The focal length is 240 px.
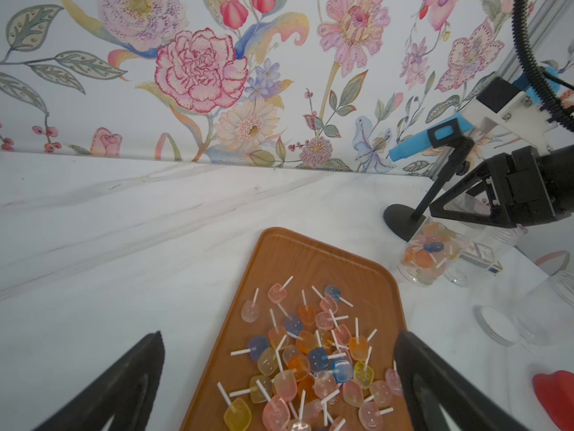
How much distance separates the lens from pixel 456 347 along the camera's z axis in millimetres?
340

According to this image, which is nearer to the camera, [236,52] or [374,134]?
[236,52]

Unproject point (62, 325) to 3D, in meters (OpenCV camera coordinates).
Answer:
(-0.218, 0.100, 0.230)

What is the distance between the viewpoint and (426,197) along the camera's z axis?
0.487m

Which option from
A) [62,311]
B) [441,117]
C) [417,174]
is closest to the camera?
[62,311]

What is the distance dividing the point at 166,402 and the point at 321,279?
22.1 centimetres

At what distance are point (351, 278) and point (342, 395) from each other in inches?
5.92

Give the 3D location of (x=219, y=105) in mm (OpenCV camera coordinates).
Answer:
(-133, -202, 464)

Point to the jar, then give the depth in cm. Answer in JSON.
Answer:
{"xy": [423, 258], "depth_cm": 34.8}

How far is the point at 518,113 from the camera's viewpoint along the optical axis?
242 millimetres

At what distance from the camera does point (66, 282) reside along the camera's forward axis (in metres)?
0.259

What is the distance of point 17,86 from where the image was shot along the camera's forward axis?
0.353 meters

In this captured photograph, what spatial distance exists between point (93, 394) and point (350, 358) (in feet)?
0.881

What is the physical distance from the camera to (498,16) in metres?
0.566

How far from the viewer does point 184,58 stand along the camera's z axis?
401 millimetres

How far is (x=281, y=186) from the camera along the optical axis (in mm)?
505

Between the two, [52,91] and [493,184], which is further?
[52,91]

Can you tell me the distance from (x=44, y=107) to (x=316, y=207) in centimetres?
49.2
